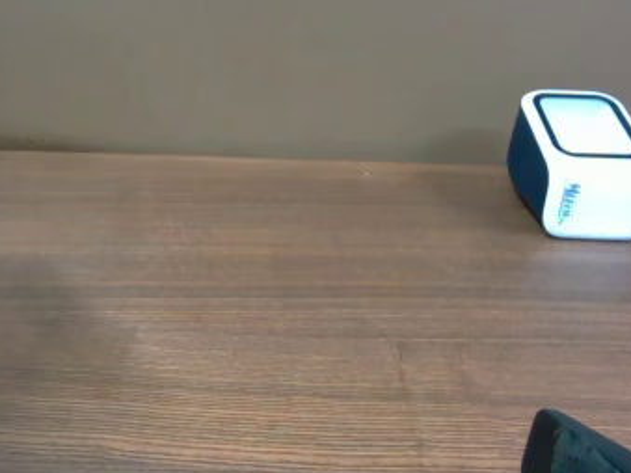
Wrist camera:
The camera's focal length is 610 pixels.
What is the depth value of the scanner at pixel (587, 166)? (Unit: centimetres) Leave out the unit.
=> 50.5
point (518, 243) or point (486, 324) nearer to camera
=> point (486, 324)
Please tell me the depth of point (25, 192) as seen from the camera. (Unit: centimetres) Leave out the unit.
=> 51.7
Could you estimate how far point (93, 310) is from the camera? (Unit: centimetres) Leave out the unit.
=> 38.6
Can you tell if point (551, 283) is more than 34 centimetres away from the camera? (yes/no)
=> Yes.
Seen from the camera, which is farther off, point (555, 468) or point (350, 365)?
=> point (350, 365)
